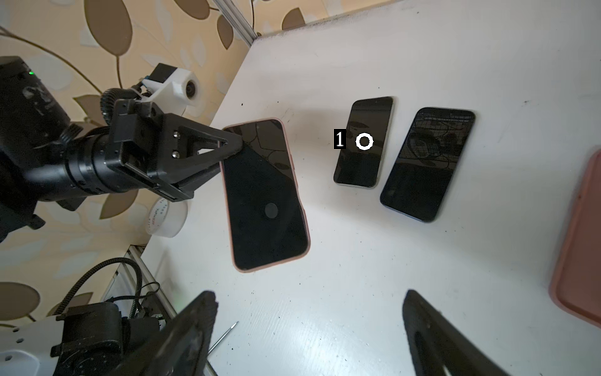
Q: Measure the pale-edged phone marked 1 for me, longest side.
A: 145 mm
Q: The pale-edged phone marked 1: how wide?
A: 69 mm
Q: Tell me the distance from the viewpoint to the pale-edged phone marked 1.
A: 334 mm
